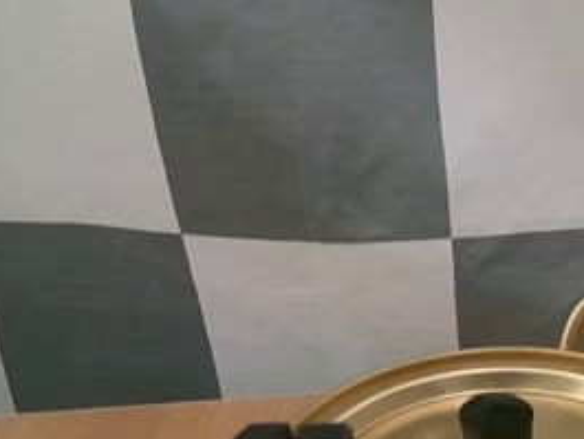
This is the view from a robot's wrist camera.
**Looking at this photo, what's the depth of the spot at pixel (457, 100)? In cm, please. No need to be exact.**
Around 45 centimeters.

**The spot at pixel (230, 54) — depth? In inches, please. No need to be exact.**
Approximately 18 inches.

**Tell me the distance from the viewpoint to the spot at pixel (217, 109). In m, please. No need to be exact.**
It's about 0.46 meters away.

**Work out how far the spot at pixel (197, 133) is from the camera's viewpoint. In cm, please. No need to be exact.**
About 47 centimeters from the camera.

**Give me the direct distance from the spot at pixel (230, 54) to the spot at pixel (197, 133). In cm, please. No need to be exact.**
They're about 5 centimeters apart.

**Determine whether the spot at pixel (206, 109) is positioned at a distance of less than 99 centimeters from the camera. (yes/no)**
yes

